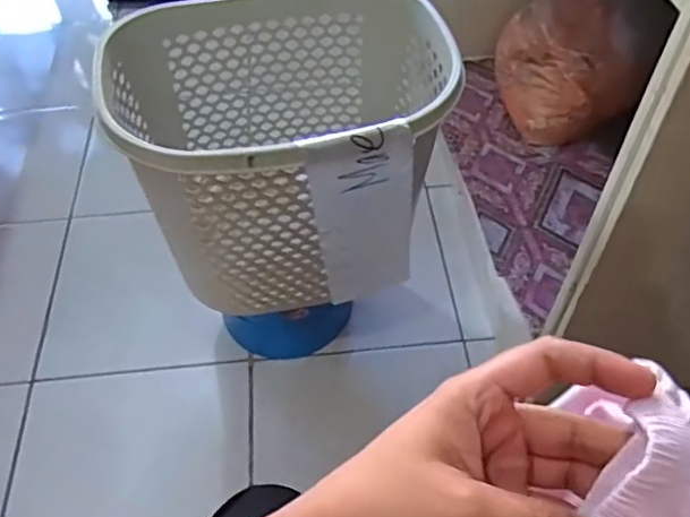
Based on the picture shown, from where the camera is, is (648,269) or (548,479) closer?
(548,479)

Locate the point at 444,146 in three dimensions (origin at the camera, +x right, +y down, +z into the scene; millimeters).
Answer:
(222, -251, 1420)

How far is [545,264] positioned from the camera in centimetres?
122.3

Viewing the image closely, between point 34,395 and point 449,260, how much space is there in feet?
2.688

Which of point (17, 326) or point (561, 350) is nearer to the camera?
point (561, 350)

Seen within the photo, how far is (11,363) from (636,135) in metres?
1.090

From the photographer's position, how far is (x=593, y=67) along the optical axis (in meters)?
1.333

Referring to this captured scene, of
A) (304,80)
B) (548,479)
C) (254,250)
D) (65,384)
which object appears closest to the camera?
(548,479)

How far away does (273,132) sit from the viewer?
42.13 inches

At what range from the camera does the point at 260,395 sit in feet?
3.804

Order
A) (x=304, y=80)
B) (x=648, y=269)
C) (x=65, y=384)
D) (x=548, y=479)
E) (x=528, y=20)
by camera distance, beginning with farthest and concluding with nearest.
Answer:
1. (x=528, y=20)
2. (x=65, y=384)
3. (x=304, y=80)
4. (x=648, y=269)
5. (x=548, y=479)

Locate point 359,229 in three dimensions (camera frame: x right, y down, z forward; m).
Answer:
(0.021, -0.041, 0.887)

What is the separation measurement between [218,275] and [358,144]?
1.052ft

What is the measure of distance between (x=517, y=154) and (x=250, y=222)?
0.776m

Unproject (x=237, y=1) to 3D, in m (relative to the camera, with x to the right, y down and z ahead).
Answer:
(-0.149, -0.357, 0.876)

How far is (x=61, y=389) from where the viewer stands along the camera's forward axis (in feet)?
3.802

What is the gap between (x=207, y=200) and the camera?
778 mm

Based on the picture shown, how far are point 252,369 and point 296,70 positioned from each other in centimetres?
54.6

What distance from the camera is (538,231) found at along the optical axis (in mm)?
1272

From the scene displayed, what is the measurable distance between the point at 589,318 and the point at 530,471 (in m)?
0.608

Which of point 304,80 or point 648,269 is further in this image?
point 304,80

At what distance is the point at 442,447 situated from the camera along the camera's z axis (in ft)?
0.805

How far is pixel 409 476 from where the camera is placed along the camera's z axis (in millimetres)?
236
